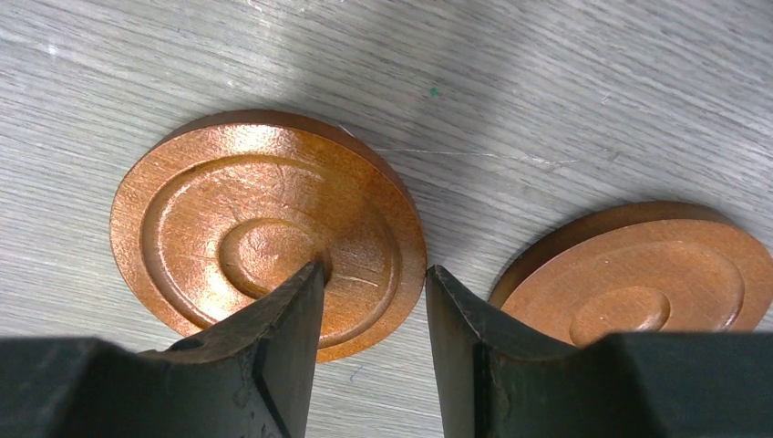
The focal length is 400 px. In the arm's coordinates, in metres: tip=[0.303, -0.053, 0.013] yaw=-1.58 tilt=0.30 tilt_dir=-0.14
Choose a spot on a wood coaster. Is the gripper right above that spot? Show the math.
Wood coaster: pixel (259, 193)
Where the gripper would land: (373, 271)
Error right in the picture ≈ -0.036 m
Error up in the picture ≈ 0.036 m
Picture right, in the arm's axes = (cos(yaw), sin(yaw)) = (cos(-1.58), sin(-1.58)) = (-0.009, -1.000)
Picture up, in the arm's axes = (-sin(yaw), cos(yaw)) = (1.000, -0.009)
Move = error right × picture right + error up × picture up = -0.036 × (-0.009, -1.000) + 0.036 × (1.000, -0.009) = (0.036, 0.036) m
Target = tip + move = (0.303, -0.053) + (0.036, 0.036) = (0.339, -0.017) m
Distance to move = √(0.036² + 0.036²) = 0.051 m
Lined up (within 0.02 m)? 0.051 ≥ 0.02, so no
